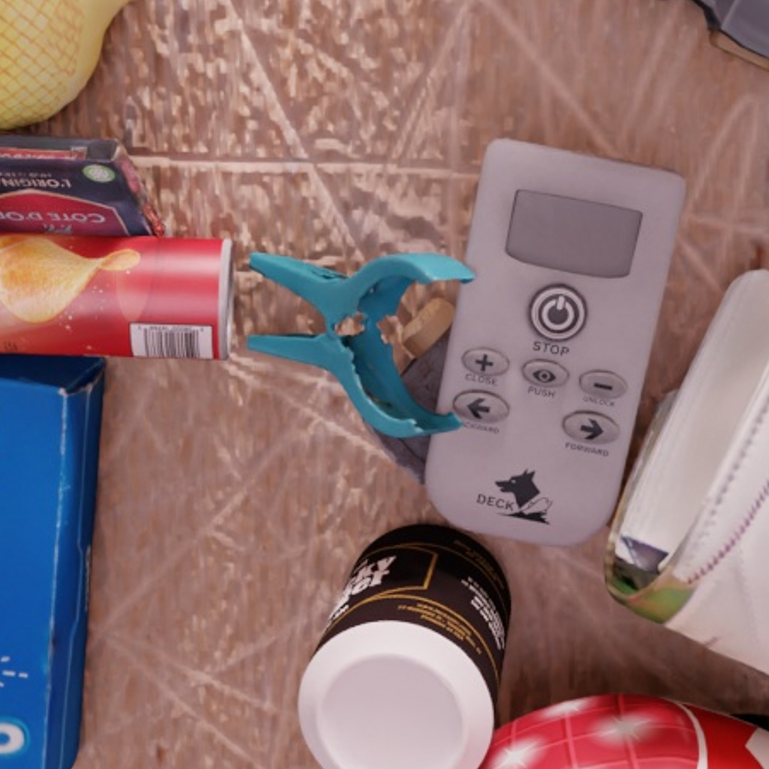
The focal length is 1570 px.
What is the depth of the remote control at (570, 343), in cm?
58.7
